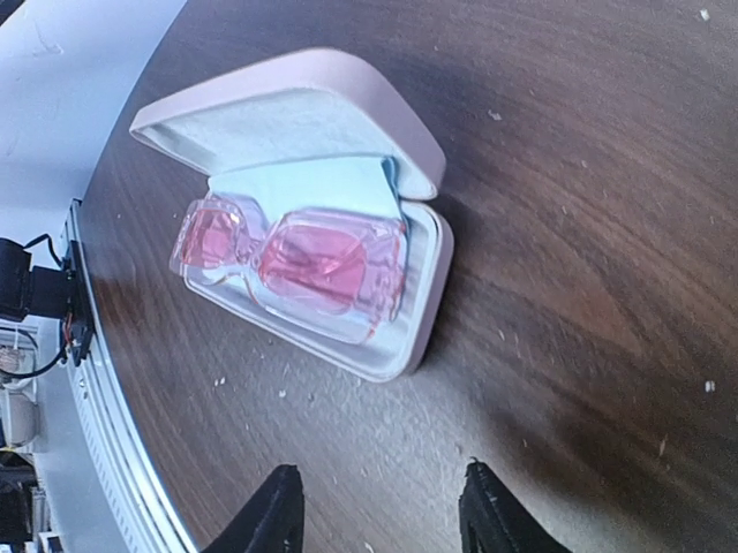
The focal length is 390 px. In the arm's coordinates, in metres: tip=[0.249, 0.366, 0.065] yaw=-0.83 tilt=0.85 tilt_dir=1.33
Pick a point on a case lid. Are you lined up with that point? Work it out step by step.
Case lid: at (308, 104)
Spot straight below the gripper: (456, 449)
Error right in the image ≈ -0.019 m
Error up in the image ≈ 0.116 m
Image right, in the arm's axes = (cos(yaw), sin(yaw)) = (cos(-0.83), sin(-0.83)) = (0.675, -0.738)
Image up, in the arm's axes = (-sin(yaw), cos(yaw)) = (0.738, 0.675)
Move = error right * image right + error up * image up = -0.019 * (0.675, -0.738) + 0.116 * (0.738, 0.675) = (0.073, 0.092) m
Target = tip + move = (0.249, 0.366) + (0.073, 0.092) = (0.322, 0.458) m
Length of the move = sqrt(0.073^2 + 0.092^2) = 0.117 m
Lined up (within 0.02 m)? 0.117 >= 0.02, so no
